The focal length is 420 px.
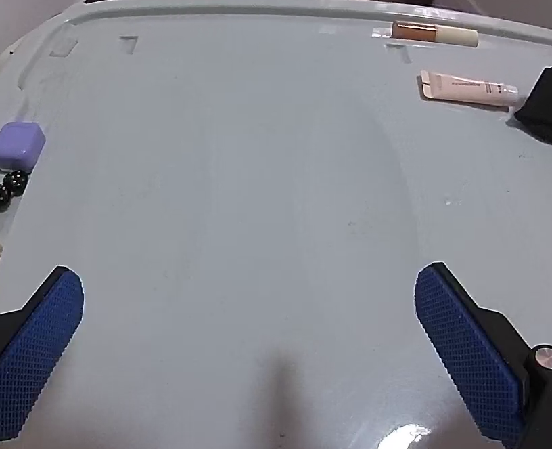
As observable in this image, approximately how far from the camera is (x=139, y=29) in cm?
30.8

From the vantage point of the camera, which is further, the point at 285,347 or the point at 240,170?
the point at 240,170

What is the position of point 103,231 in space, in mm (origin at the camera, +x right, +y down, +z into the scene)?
(-90, 6, 206)

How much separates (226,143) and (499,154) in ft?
0.613

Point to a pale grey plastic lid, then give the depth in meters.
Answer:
(220, 191), 0.227 meters

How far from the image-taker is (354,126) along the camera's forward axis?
26.1 cm

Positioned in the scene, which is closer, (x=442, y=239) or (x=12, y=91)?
(x=442, y=239)

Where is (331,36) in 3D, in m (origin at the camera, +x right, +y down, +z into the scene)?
(0.048, -0.154, 0.318)

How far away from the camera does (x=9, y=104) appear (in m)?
0.245

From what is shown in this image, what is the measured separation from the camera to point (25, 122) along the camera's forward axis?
0.225 meters

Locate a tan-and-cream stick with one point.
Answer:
[435,33]

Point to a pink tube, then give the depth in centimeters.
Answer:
(467,88), 28.1 centimeters

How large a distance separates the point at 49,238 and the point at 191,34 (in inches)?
7.94

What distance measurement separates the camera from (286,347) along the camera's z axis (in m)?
0.183

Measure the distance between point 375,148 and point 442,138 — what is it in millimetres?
52

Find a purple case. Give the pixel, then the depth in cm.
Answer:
(17,145), 21.5 cm

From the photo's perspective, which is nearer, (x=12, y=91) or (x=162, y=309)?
(x=162, y=309)

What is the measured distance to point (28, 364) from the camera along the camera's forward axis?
7.5 cm

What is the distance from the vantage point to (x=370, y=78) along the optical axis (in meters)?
0.289

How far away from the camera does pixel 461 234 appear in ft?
0.726

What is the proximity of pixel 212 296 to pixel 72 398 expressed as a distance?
82 millimetres
